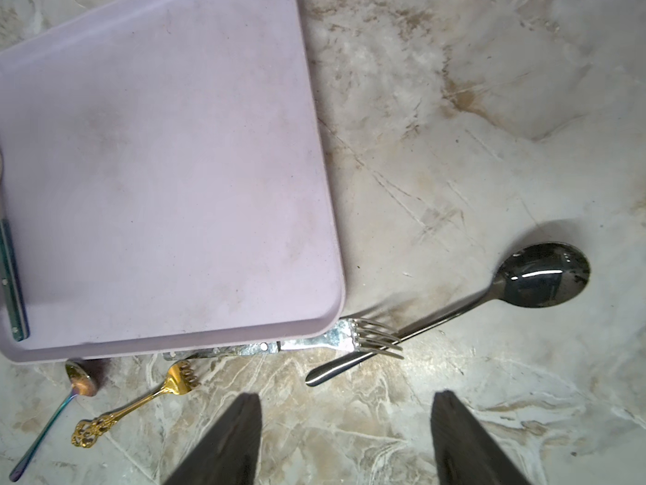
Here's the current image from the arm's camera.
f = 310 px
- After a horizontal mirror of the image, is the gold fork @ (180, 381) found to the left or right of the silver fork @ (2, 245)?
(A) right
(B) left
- B
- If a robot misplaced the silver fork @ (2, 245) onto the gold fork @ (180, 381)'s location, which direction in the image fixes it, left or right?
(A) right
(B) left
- B
